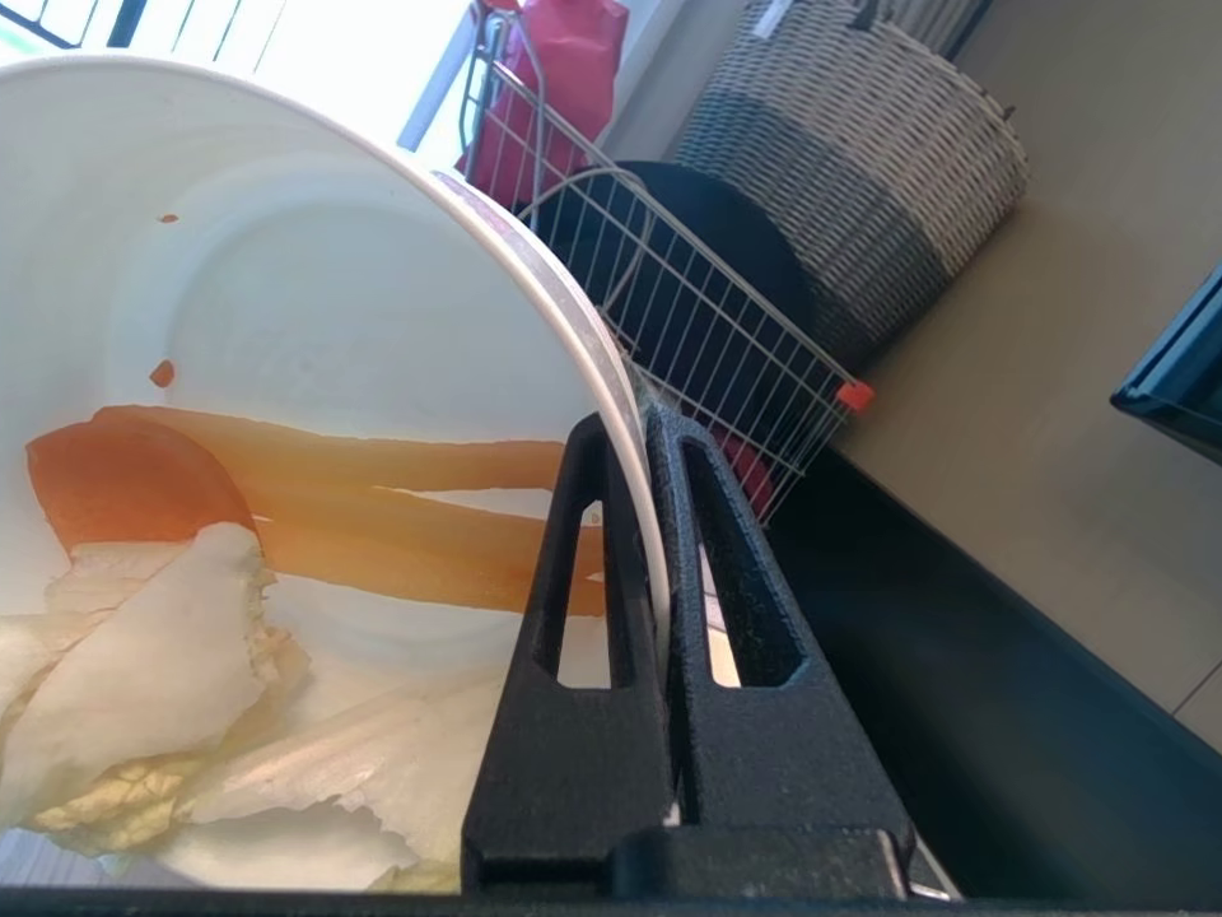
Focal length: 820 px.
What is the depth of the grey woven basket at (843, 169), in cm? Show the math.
Physical size ≈ 36.9 cm
Opposite edges: (719, 64), (960, 268)
Apparent size = √((960 − 719)² + (268 − 64)²) = 316 px
Depth = focal length × physical size / apparent size = 820 × 36.9 / 316 = 95.8 cm
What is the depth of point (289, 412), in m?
0.149
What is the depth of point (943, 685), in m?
0.829
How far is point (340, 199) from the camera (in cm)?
13.0
